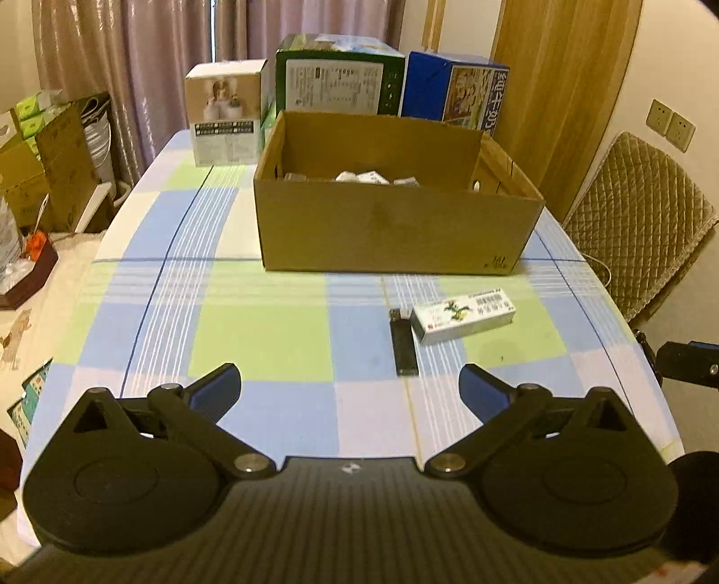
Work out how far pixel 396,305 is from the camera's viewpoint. 0.394 m
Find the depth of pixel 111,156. 1.260 m
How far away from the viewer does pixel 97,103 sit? 0.978 m
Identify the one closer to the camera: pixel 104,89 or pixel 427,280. Pixel 427,280
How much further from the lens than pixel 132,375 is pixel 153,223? 0.163 m
